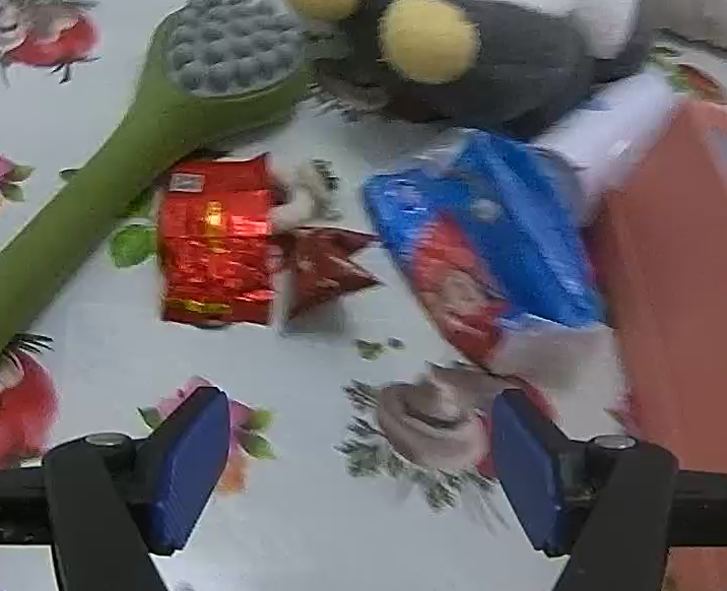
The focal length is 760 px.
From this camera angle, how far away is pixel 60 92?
0.41 metres

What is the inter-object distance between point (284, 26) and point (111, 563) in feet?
1.39

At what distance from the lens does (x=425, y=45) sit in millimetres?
409

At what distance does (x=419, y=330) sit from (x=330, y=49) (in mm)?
240

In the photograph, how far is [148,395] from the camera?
0.33 meters

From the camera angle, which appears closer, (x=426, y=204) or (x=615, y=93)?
(x=426, y=204)

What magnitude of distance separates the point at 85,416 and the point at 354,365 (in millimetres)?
135

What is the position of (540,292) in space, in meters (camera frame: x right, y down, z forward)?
(0.094, -0.001, 0.397)

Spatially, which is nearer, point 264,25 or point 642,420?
point 642,420

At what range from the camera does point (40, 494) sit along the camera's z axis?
0.09 metres

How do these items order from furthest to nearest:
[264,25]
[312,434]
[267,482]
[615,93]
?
[615,93] → [264,25] → [312,434] → [267,482]

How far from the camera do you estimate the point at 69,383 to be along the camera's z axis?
318 millimetres

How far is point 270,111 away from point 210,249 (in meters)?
0.12

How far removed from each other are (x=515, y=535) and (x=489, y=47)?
10.60 inches

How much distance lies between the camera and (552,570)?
34.0cm

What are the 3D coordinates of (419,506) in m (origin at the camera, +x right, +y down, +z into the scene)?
(0.026, 0.097, 0.342)

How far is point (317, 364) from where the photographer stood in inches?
14.64

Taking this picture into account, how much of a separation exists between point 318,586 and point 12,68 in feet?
1.11

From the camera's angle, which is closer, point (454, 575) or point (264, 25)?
point (454, 575)

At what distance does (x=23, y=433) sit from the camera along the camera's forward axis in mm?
295

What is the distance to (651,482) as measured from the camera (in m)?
0.09

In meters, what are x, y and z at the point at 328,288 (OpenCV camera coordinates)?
(-0.017, -0.003, 0.369)

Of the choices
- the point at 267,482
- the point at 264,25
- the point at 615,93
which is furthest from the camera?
the point at 615,93
